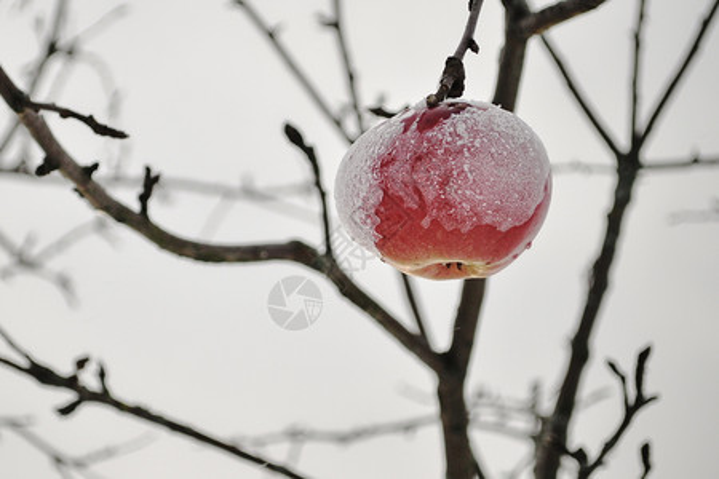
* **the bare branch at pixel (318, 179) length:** 2.0 in
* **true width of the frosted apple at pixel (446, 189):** 2.9 in
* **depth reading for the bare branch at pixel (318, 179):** 15.7 in
